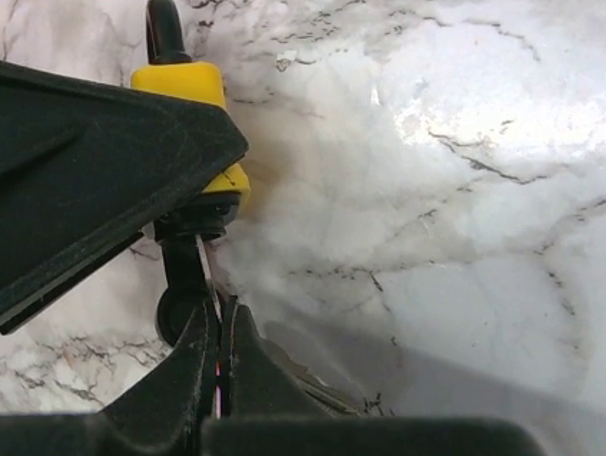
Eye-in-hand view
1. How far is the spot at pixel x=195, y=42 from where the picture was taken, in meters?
0.186
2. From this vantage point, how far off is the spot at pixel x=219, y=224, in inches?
5.8
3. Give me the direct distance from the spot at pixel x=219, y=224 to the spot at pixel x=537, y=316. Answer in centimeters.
7.8
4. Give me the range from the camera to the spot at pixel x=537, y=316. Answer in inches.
4.9
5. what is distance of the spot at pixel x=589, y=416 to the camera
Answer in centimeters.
11.8
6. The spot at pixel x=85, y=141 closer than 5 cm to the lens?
no
